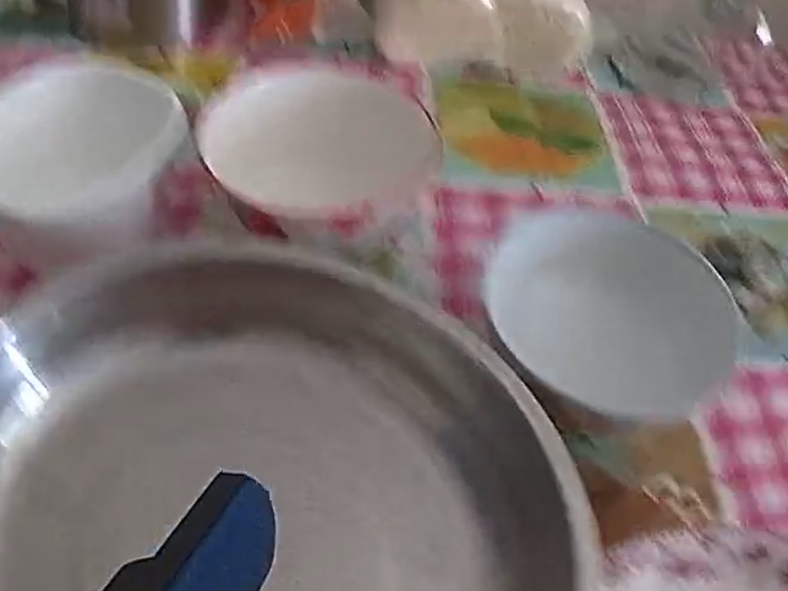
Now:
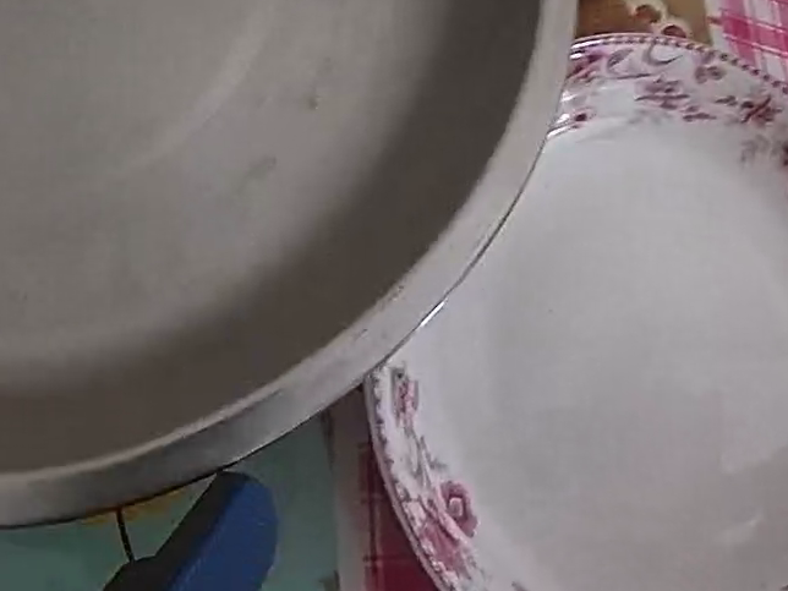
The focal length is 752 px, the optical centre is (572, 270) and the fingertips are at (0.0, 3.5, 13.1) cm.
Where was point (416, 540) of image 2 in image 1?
out of view
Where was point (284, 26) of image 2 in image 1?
out of view
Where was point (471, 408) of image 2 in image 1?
out of view
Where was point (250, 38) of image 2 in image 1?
out of view
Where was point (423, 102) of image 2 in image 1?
out of view
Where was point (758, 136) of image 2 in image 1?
[762, 573]
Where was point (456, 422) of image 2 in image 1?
out of view
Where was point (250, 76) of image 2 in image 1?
out of view
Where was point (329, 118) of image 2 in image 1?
out of view
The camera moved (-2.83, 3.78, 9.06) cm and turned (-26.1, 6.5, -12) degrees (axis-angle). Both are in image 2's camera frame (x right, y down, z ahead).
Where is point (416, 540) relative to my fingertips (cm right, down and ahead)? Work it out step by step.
In image 1: out of view, so can't triangulate
Estimated depth ≈ 13.5 cm
Right of the camera ≈ -3.0 cm
Down from the camera ≈ 5.1 cm
From the fingertips = (right, down, depth) - fingertips = (-3.0, 5.1, 13.5) - (0.0, 3.5, 13.1) = (-3.0, 1.6, 0.4) cm
If I closed now, would that point be between the fingertips? maybe
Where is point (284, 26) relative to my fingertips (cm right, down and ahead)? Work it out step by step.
In image 1: out of view, so can't triangulate
Estimated depth ≈ 15.9 cm
Right of the camera ≈ -6.7 cm
Down from the camera ≈ -5.7 cm
From the fingertips = (right, down, depth) - fingertips = (-6.7, -5.7, 15.9) - (0.0, 3.5, 13.1) = (-6.7, -9.2, 2.8) cm
If I closed now, would that point be between the fingertips? no
